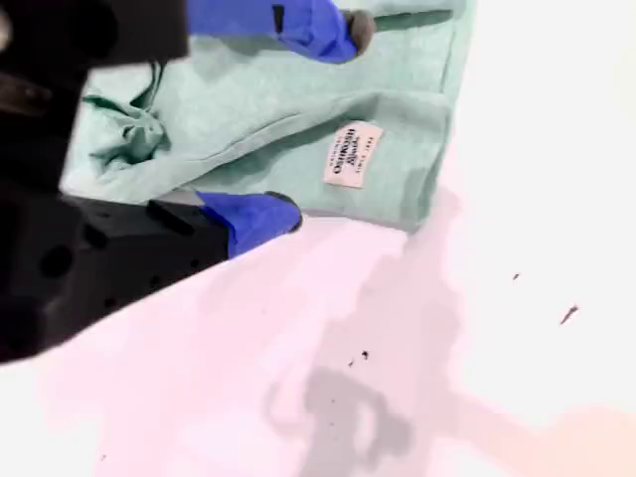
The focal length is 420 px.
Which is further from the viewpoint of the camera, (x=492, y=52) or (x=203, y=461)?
(x=203, y=461)

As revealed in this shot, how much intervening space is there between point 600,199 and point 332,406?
12.7 cm

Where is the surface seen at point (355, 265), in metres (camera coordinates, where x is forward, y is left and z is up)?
(0.169, -0.006, -0.016)

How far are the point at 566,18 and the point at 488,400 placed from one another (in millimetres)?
131

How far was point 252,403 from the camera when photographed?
0.198m

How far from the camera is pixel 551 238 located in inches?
5.15

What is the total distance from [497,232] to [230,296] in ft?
0.425

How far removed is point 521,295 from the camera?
0.444 ft

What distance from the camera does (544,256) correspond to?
0.132 meters

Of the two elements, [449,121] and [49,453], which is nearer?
[449,121]

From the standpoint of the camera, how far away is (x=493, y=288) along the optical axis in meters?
0.139

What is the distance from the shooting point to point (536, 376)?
13.2 cm

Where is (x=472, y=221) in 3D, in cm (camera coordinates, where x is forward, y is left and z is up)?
(14.4, -4.4, 0.3)

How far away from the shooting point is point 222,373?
20.9 cm

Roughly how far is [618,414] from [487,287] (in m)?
0.049

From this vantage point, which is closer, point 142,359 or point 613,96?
point 613,96

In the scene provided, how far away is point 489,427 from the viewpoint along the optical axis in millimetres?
139
